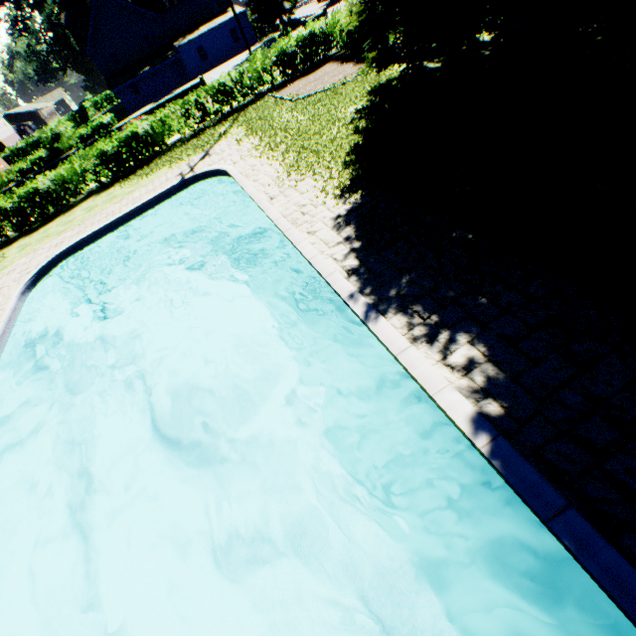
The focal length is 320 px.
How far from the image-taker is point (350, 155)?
9930 millimetres

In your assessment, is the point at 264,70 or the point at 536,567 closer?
the point at 536,567

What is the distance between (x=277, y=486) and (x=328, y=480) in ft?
3.66

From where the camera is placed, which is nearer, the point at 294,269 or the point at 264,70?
the point at 294,269

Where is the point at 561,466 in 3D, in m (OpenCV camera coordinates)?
(2.59, 1.58, 3.37)

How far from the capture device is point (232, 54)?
43.1 metres

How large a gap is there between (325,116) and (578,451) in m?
14.2

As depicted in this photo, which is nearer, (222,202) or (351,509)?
(351,509)

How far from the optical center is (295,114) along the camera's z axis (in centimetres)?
1522

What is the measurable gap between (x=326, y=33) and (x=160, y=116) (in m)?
11.8

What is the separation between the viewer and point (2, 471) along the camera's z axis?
8523mm

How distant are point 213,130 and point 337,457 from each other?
1986 cm

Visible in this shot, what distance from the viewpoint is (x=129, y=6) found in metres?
40.2

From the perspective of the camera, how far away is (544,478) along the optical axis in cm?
333

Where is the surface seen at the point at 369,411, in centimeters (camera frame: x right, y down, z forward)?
(111, 204, 692)

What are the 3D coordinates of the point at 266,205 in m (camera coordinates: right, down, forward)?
(-1.59, -3.50, 9.86)

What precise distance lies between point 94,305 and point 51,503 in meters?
9.91

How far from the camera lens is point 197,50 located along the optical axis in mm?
41625

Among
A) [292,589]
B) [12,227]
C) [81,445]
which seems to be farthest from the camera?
[12,227]

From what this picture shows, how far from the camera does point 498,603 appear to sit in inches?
171

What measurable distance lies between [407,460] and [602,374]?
342 centimetres

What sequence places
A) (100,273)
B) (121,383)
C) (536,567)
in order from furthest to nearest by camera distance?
(100,273)
(121,383)
(536,567)

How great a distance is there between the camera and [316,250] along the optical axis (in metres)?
7.38
